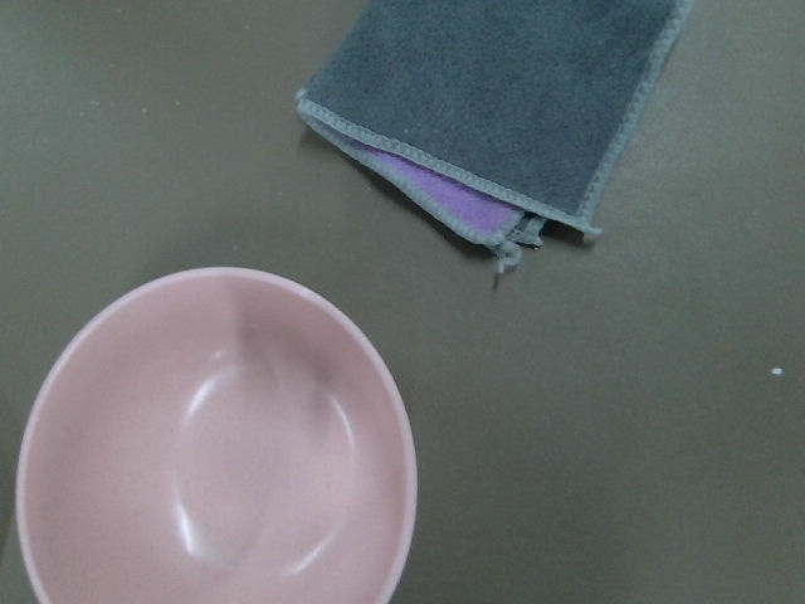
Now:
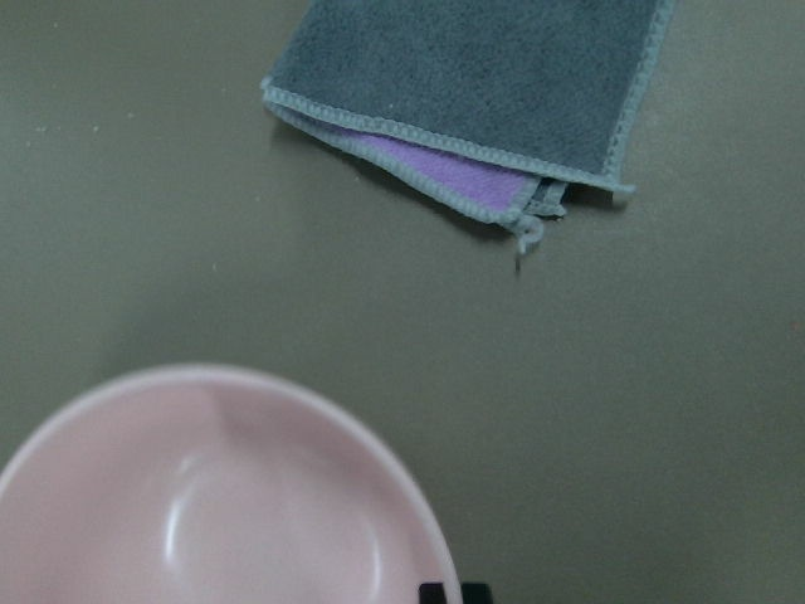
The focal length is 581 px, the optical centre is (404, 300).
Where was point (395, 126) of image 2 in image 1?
[408, 149]
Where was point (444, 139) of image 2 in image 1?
[448, 166]
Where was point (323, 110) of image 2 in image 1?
[348, 125]
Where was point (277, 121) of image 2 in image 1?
[306, 128]
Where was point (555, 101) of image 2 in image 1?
[546, 147]
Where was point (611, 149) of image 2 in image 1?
[588, 195]
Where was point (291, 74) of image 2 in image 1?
[324, 91]
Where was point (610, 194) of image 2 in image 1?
[581, 233]
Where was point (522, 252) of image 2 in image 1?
[501, 272]
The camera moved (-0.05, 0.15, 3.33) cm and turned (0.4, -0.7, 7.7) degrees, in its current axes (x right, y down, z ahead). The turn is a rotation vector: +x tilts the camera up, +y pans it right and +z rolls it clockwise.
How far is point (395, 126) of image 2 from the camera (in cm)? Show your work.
Same point in image 1: (408, 149)
Lens distortion: small
Without the rotation = (408, 149) rotated by (-0.4, 0.7, -7.7) degrees = (395, 154)
Disparity in y = 154 − 126 = 28 px
Pixels from centre = 154 − 300 = -146 px
Depth = (focal length × move down − pixels from centre × move ahead) / disparity = (581 × 0.15 − (-146) × 3.33) / 28 = (87.15 − (-486.18)) / 28 = 573.33 / 28 = 20.5 cm
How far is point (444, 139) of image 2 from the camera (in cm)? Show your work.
Same point in image 1: (448, 166)
Lens distortion: small
Without the rotation = (448, 166) rotated by (-0.4, 0.7, -7.7) degrees = (437, 165)
Disparity in y = 165 − 139 = 26 px
Pixels from centre = 165 − 300 = -135 px
Depth = (focal length × move down − pixels from centre × move ahead) / disparity = (581 × 0.15 − (-135) × 3.33) / 26 = (87.15 − (-449.55)) / 26 = 536.7 / 26 = 20.6 cm
